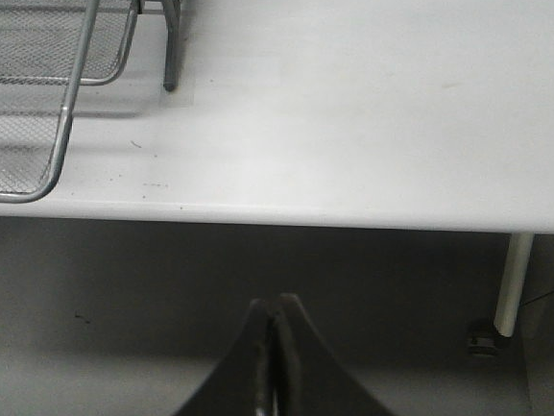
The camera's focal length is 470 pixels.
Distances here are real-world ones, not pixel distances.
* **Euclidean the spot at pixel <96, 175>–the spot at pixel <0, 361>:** 863 mm
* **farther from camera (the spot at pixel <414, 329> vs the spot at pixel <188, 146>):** The spot at pixel <414, 329>
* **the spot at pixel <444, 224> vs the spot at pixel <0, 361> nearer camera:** The spot at pixel <444, 224>
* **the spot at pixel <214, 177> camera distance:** 388 mm
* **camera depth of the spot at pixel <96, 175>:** 390 mm
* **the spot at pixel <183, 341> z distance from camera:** 1028 mm
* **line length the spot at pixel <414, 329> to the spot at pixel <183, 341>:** 499 mm
